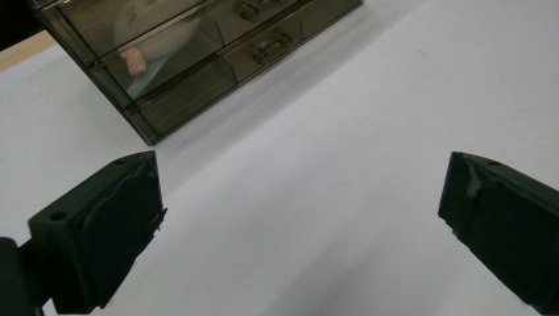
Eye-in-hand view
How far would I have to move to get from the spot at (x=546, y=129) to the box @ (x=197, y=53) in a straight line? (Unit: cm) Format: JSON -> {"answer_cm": 22.6}
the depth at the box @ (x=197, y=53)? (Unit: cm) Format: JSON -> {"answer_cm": 18.7}
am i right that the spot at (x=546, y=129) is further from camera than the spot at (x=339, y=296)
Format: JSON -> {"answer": true}
